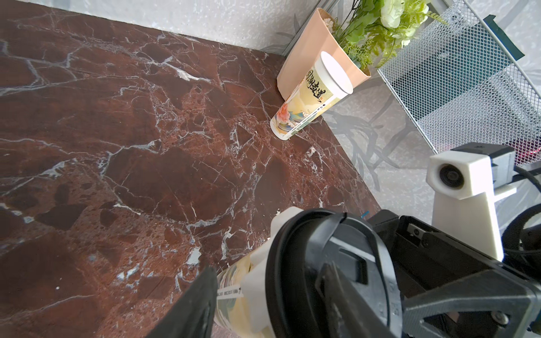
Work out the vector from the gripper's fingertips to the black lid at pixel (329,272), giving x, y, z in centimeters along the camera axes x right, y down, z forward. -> (2.7, -0.6, -1.0)
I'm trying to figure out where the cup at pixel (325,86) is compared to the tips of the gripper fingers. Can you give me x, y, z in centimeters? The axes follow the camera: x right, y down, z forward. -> (10.0, -18.7, 24.2)
